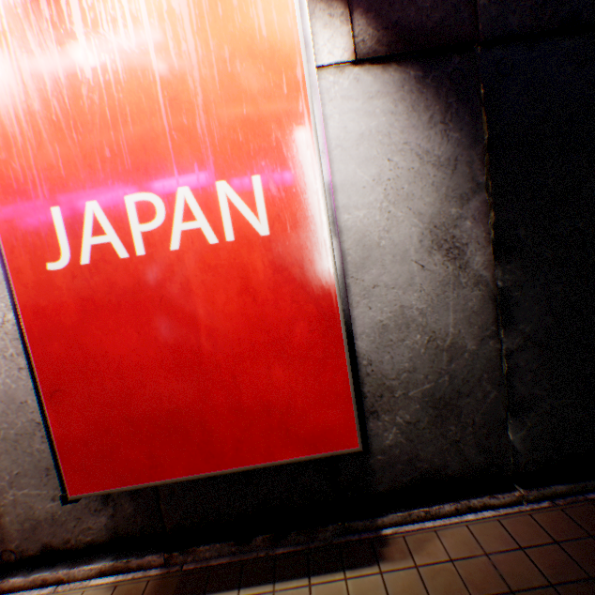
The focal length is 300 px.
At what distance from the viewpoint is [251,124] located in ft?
7.65

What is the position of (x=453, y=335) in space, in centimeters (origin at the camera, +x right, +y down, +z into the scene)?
(170, 42, 327)

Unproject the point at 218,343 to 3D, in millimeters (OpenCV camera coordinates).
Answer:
(-662, 391, 2506)

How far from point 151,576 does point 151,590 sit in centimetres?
16

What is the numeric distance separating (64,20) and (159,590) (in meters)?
5.09

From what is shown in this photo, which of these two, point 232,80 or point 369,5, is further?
point 369,5

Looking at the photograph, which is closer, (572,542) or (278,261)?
(278,261)

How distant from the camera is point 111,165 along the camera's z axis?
7.64ft

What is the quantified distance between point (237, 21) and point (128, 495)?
15.3 ft

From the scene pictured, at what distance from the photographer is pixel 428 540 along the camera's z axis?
123 inches

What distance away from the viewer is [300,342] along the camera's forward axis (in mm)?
2528

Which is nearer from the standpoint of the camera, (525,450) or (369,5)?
(369,5)

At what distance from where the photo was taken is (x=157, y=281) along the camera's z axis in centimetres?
243

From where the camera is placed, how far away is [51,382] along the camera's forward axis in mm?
2494

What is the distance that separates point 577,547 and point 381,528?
179 cm

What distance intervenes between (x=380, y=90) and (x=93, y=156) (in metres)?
2.66

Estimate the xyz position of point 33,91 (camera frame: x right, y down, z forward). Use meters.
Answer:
(-1.98, -1.54, 2.25)

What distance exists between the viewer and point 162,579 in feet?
10.3

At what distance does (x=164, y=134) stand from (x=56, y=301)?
5.22 feet

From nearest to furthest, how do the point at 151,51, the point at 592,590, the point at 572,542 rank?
the point at 151,51 → the point at 592,590 → the point at 572,542

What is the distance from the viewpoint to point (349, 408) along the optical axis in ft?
8.55

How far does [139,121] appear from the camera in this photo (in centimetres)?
230

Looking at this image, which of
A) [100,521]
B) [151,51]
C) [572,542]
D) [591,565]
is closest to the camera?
[151,51]
